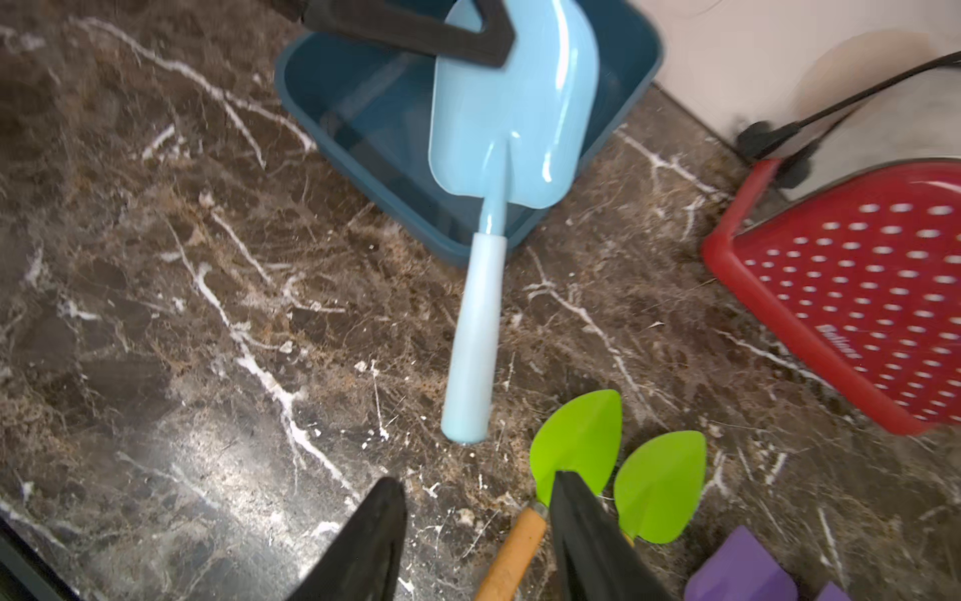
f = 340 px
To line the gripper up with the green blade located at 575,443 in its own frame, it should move 8.5 cm right and 15.5 cm down.
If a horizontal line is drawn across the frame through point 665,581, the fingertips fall above it.
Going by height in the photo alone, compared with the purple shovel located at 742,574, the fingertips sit higher.
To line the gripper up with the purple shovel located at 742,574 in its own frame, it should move 22.1 cm right and 23.3 cm down.
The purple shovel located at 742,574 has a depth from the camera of 28.3 cm.
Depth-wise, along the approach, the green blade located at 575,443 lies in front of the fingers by 15.4 cm.
